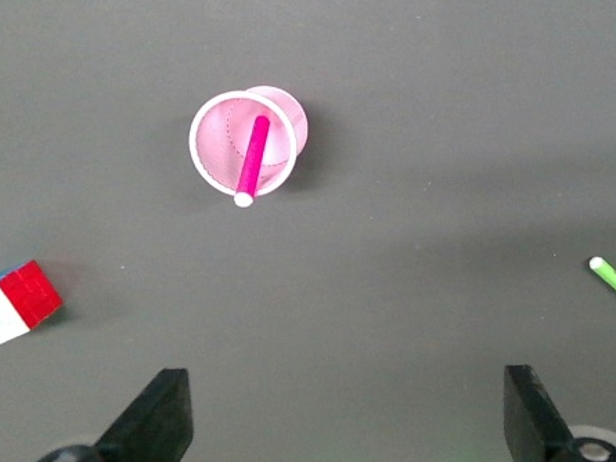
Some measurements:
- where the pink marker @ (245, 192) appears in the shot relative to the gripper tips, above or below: above
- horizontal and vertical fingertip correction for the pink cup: 146mm to the left, 97mm up
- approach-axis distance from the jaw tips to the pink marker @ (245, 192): 279mm
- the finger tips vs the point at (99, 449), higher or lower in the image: higher
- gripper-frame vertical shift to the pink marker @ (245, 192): 43mm up
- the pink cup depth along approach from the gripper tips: 357mm
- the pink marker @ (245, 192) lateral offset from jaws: 103mm to the left
